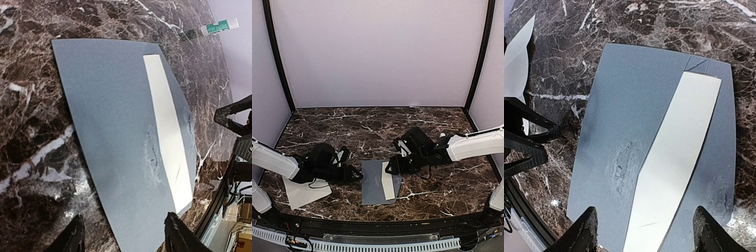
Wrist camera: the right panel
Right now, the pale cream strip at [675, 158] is 6.1 cm from the gripper tips.
